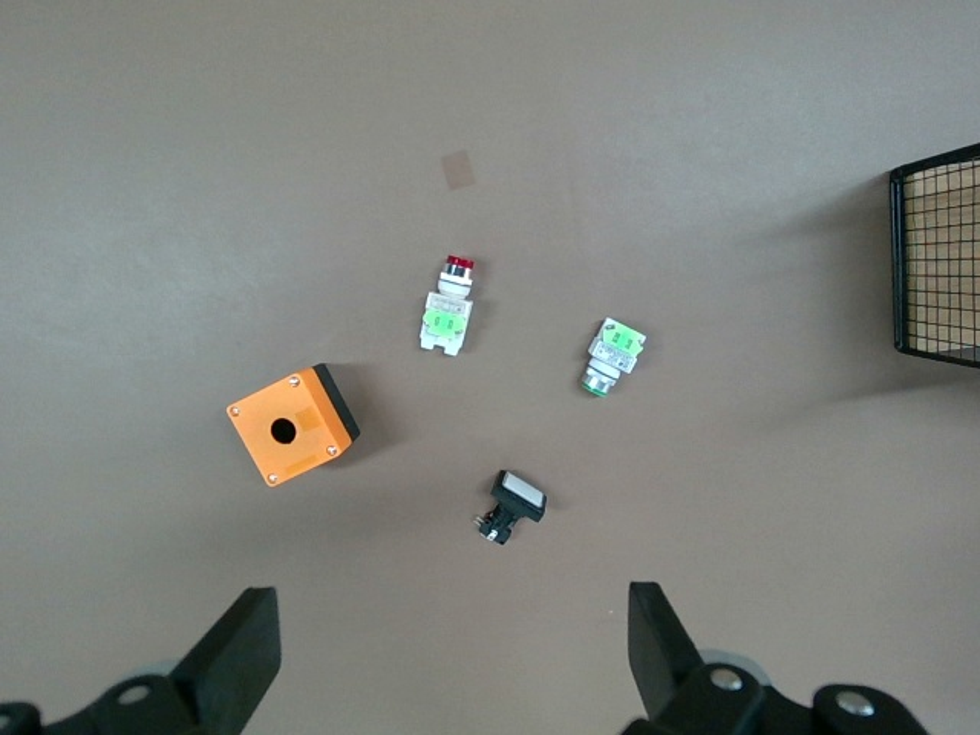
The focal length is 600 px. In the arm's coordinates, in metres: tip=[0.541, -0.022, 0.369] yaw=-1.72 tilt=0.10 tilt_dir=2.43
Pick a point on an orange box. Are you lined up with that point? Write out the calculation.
Orange box: at (294, 424)
Going straight down, the gripper lands at: (505, 371)
Offset right in the image: about -0.172 m
Offset up in the image: about -0.032 m
Image right, in the arm's axes = (cos(yaw), sin(yaw)) = (cos(-1.72), sin(-1.72)) = (-0.149, -0.989)
Image up, in the arm's axes = (-sin(yaw), cos(yaw)) = (0.989, -0.149)
Move = offset right * image right + offset up * image up = -0.172 * (-0.149, -0.989) + (-0.032) * (0.989, -0.149) = (-0.006, 0.175) m
New position = tip + move = (0.541, -0.022) + (-0.006, 0.175) = (0.535, 0.153) m
Length of the move = sqrt((-0.006)^2 + 0.175^2) = 0.175 m
Lined up (within 0.02 m)? 0.175 >= 0.02, so no
